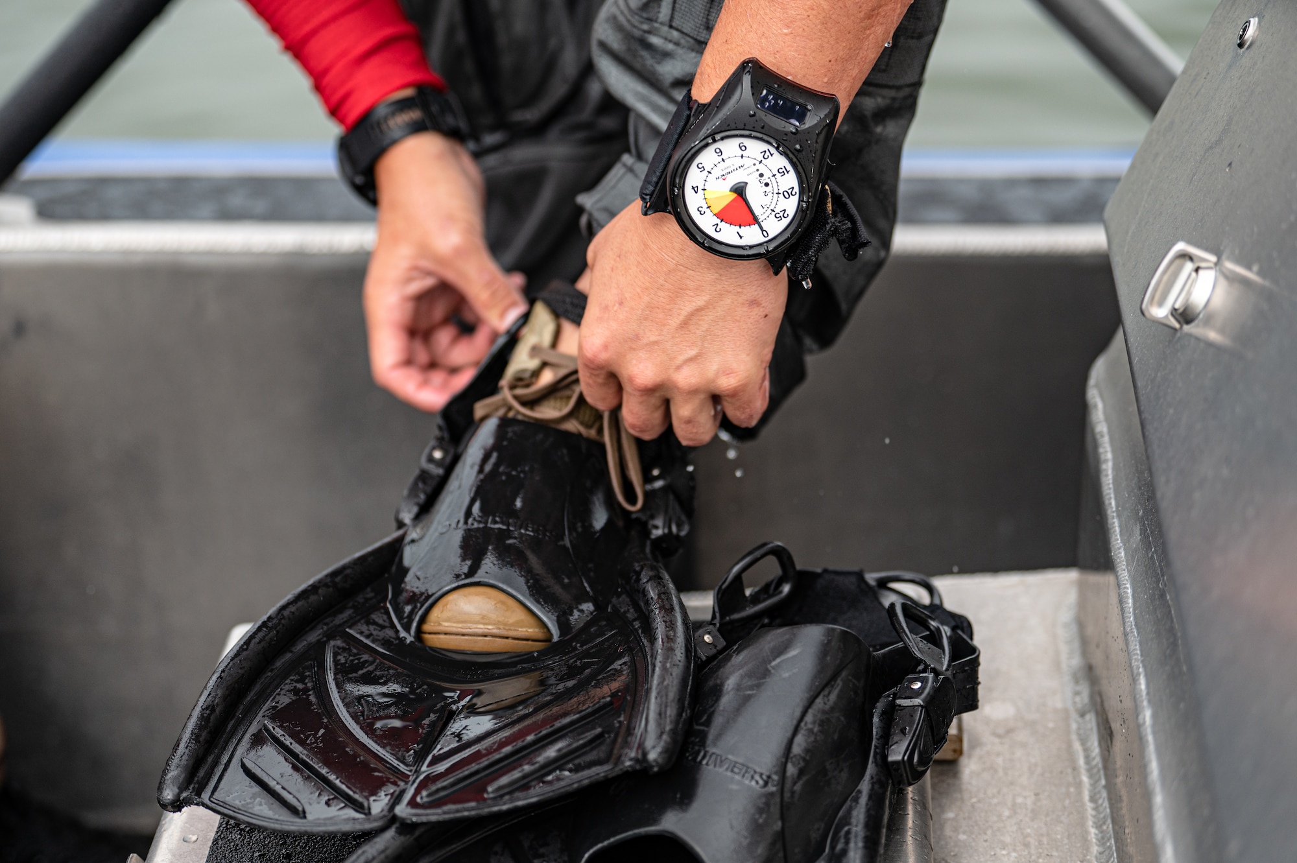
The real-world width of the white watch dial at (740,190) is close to 58 millimetres.
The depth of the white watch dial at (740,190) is 721 millimetres.
